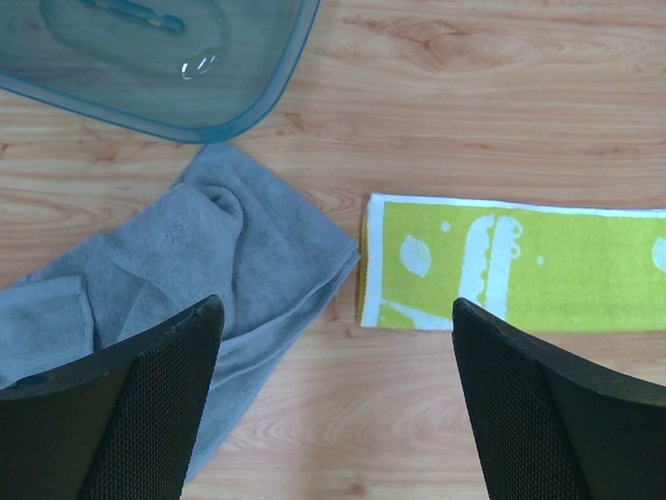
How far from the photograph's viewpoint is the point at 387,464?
1.220 ft

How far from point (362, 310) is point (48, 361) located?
26.8cm

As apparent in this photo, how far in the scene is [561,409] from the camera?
75 millimetres

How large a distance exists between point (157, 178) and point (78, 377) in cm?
34.3

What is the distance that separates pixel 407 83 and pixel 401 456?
0.362 m

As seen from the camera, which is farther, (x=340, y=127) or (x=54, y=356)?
(x=340, y=127)

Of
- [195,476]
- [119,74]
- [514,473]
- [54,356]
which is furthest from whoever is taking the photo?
[119,74]

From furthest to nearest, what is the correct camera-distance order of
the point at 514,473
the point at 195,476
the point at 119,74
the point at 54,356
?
the point at 119,74
the point at 195,476
the point at 54,356
the point at 514,473

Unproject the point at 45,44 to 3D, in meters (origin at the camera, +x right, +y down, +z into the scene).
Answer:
(-0.285, -0.201, 0.388)

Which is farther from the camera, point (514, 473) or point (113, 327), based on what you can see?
point (113, 327)

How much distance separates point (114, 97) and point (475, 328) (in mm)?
408

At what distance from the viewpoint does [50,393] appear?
0.064 metres

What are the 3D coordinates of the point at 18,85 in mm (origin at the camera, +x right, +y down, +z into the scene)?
(-305, -158, 381)

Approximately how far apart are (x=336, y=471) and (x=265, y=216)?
0.785 ft

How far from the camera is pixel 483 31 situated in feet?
1.389

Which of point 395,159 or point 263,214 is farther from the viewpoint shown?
point 395,159

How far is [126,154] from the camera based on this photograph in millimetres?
383

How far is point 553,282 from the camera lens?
39.5 cm

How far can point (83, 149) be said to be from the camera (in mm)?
380

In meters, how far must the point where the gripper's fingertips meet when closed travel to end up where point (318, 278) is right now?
0.204

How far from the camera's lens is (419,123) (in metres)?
0.408

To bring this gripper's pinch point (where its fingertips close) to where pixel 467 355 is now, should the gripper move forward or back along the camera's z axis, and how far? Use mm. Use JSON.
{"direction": "back", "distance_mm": 20}

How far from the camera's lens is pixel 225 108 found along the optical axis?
39.2cm

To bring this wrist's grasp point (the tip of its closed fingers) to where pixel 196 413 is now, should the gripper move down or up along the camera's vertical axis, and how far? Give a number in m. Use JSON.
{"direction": "down", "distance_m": 0.028}

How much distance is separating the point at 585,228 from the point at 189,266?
37.4 cm

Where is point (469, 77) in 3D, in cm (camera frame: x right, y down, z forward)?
(13.4, -18.1, 41.7)

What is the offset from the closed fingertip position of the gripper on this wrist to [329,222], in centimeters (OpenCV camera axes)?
(-0.9, -4.8, 21.9)
